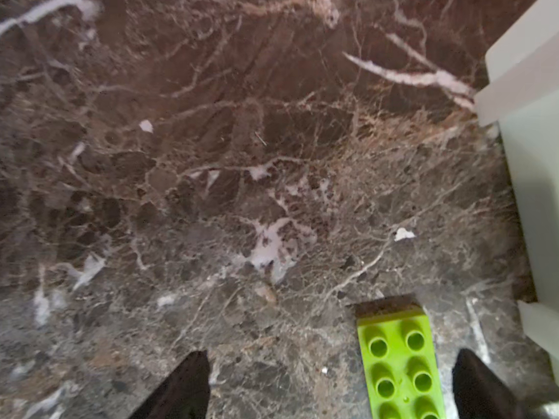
left or right of the jaws: the long lime green brick @ (403, 386) Answer: Right
Up or down, going by the wrist camera, to point the end effector at the long lime green brick @ (403, 386)? Answer: Down
What's the distance from my viewpoint to the long lime green brick @ (403, 386)? Answer: 14.4 cm
